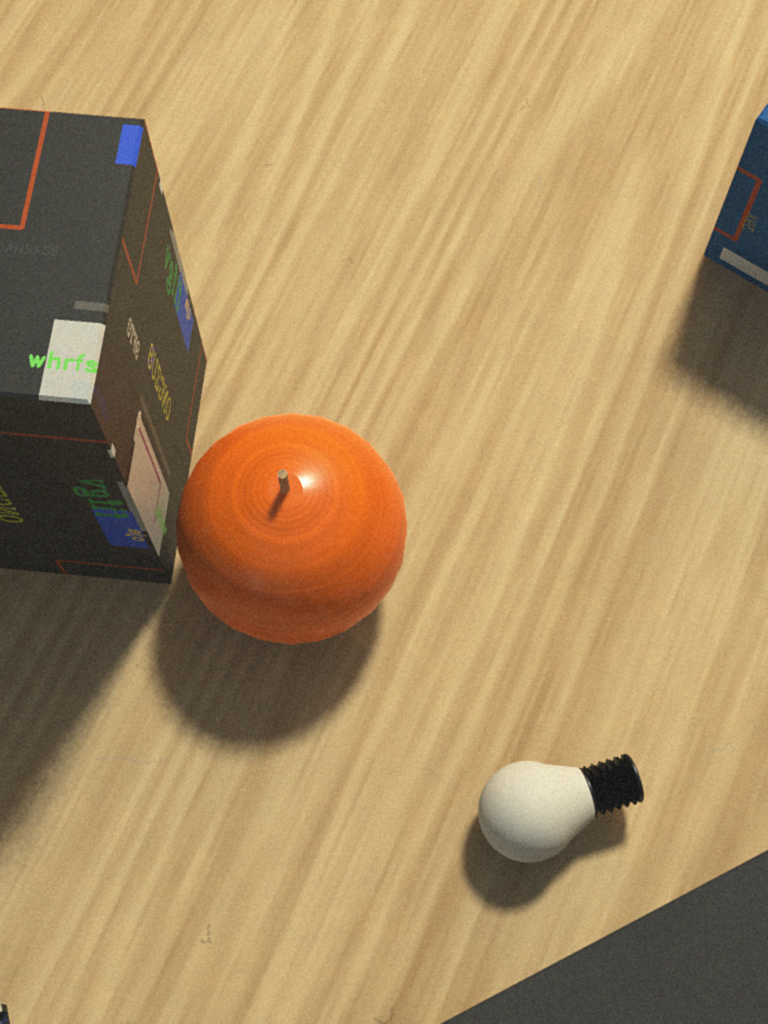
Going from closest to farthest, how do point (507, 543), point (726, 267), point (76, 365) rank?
point (76, 365) → point (507, 543) → point (726, 267)

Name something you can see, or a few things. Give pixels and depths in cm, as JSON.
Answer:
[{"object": "bulb", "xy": [552, 803], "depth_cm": 37.1}]

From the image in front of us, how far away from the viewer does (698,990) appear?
0.358 m

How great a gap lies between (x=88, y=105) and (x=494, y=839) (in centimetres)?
27.4

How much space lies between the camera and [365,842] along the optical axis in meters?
0.393

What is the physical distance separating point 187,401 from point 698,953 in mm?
204

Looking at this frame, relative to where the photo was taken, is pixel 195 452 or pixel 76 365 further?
pixel 195 452

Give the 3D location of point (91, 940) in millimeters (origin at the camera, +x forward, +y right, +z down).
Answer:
(384, -78, 114)

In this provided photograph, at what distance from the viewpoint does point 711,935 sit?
363 millimetres

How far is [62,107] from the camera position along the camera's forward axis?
47.9cm

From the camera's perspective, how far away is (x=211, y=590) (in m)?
0.376

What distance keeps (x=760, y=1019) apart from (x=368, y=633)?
0.145 m

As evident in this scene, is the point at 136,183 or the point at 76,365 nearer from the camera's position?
the point at 76,365

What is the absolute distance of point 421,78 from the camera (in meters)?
0.483

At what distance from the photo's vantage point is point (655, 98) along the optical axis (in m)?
0.480

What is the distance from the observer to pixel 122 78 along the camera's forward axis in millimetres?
484

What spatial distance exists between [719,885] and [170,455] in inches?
7.26

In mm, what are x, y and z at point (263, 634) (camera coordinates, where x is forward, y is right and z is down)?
(382, -32, 32)
